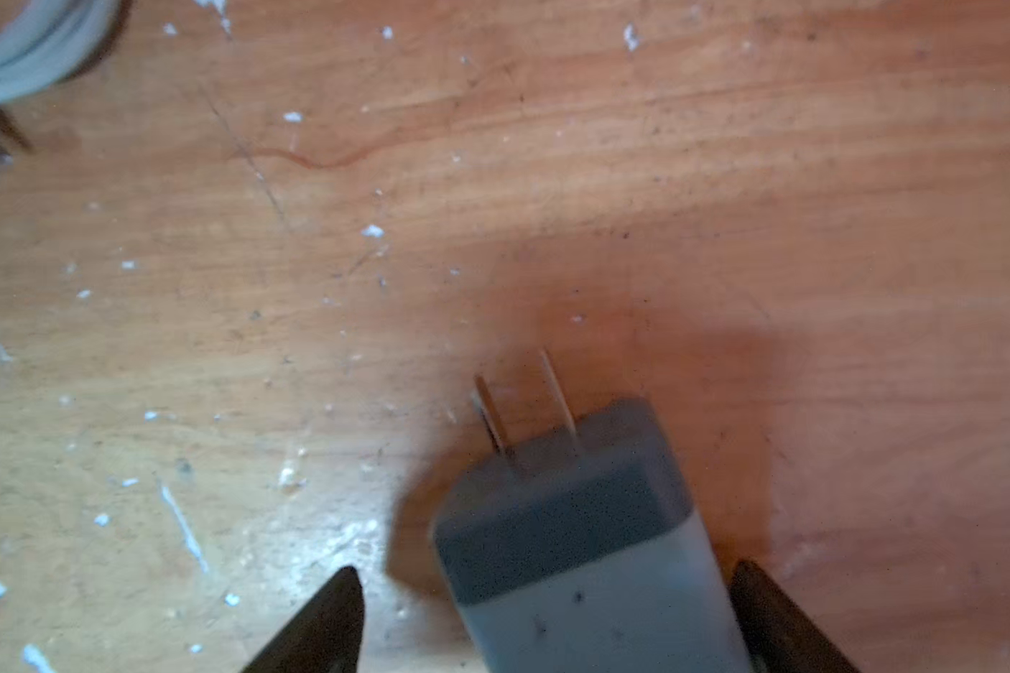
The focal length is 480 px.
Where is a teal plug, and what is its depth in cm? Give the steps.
Pixel: (585, 612)
Endpoints: (454, 602), (699, 516)
Apparent size = √((699 − 454)² + (602 − 516)²) = 260 px
Physical size ≈ 4.0 cm
Depth = focal length × physical size / apparent size = 480 × 4.0 / 260 = 7.4 cm
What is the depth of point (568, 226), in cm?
9.7
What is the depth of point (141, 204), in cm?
10.5
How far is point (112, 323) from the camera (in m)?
0.11
